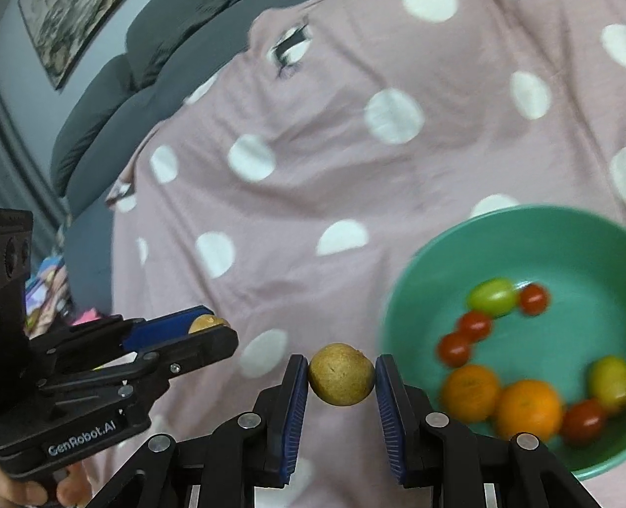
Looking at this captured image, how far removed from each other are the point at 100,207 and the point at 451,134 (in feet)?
2.845

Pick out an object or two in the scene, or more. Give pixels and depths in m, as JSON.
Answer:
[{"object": "pink polka-dot blanket", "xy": [343, 168], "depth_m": 0.387}]

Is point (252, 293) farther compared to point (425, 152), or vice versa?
point (252, 293)

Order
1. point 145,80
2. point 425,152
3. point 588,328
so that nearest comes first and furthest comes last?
point 588,328 < point 425,152 < point 145,80

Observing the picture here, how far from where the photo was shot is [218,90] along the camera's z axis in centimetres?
41.6

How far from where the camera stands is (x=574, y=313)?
0.177 metres

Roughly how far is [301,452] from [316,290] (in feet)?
0.666

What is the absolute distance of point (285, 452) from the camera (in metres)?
0.066

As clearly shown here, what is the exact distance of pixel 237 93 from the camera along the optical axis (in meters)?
0.400

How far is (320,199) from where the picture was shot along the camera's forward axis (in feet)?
1.362

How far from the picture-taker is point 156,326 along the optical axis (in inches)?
6.24

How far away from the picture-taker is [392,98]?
1.091 ft

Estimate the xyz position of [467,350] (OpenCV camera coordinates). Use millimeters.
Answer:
(117, 72, 202)

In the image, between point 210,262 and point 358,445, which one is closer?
point 358,445

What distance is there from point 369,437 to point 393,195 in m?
0.299

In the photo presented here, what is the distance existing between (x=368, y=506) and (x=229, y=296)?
0.357m

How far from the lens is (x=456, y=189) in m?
0.357

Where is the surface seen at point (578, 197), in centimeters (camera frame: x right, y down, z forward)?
(30.8, -7.8, 25.3)
